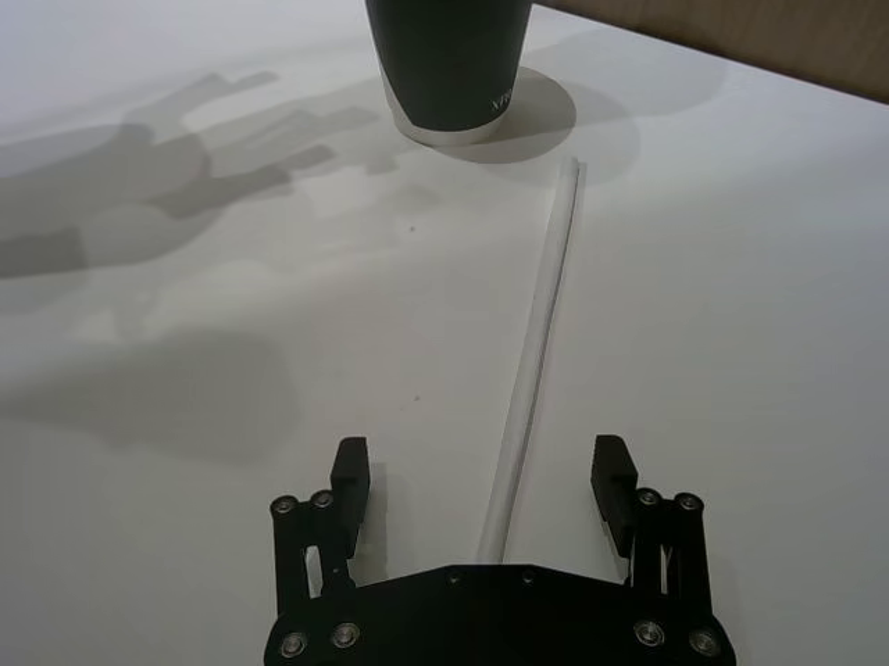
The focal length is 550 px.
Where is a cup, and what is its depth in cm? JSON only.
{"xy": [449, 54], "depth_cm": 23.3}
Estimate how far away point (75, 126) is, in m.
0.294
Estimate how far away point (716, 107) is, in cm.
30.2
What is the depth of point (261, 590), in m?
0.165
